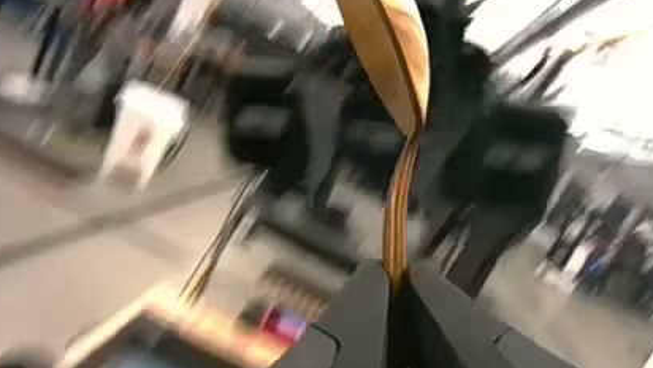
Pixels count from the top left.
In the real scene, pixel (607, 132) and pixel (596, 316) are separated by 1.65 m, point to point.
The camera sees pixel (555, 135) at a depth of 0.27 m.
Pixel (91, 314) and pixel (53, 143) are 2.25 m apart.
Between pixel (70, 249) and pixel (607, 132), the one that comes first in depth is pixel (70, 249).
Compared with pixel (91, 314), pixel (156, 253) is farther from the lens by 0.83 m.
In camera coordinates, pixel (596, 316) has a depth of 4.48 m.
